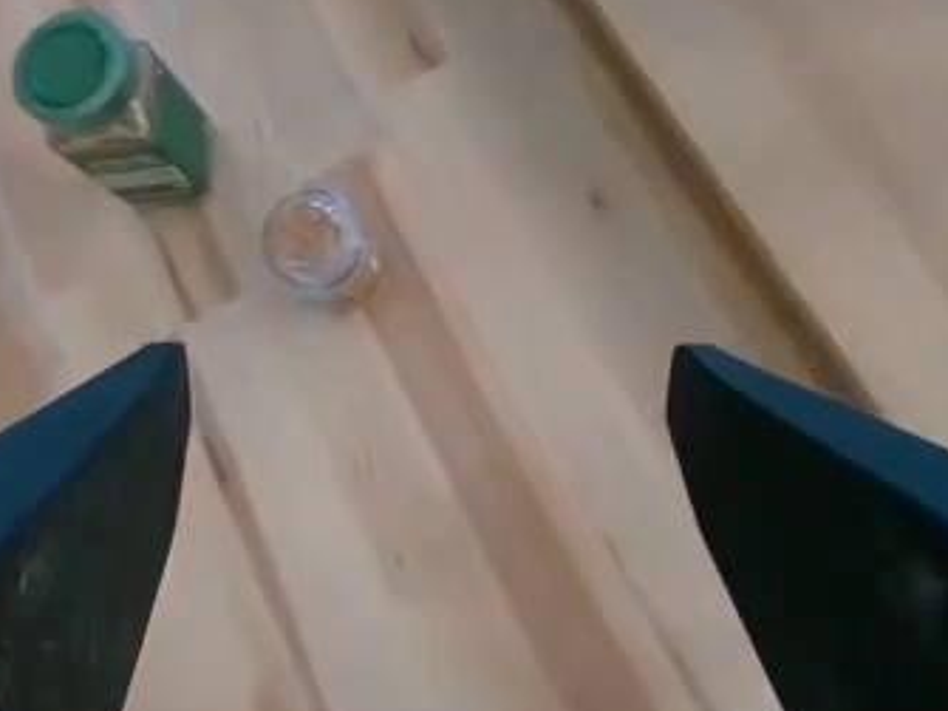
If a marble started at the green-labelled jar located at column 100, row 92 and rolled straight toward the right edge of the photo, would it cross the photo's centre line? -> Yes
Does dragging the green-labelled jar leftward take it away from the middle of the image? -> Yes
